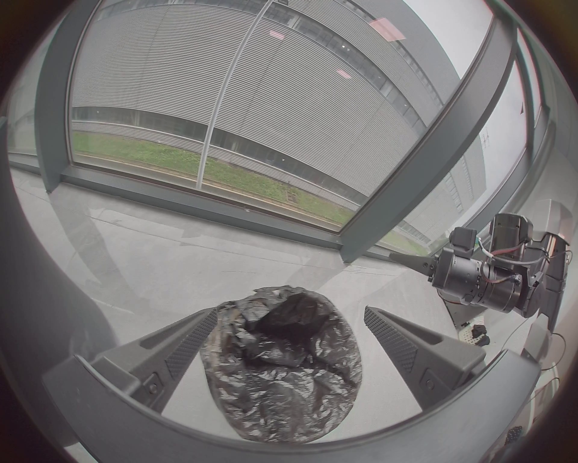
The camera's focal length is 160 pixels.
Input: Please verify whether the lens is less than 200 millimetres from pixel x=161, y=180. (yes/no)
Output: no
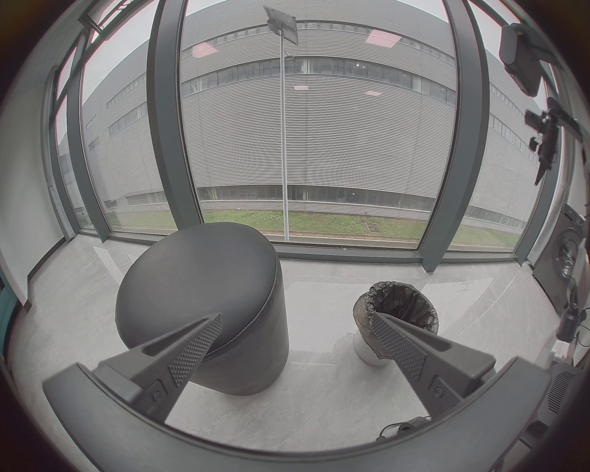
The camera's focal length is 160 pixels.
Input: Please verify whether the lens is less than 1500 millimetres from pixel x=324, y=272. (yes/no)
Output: yes
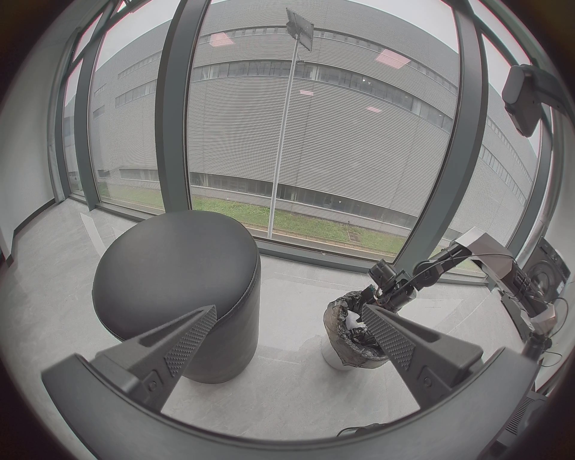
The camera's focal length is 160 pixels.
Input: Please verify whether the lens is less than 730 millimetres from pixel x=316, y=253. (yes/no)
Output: no
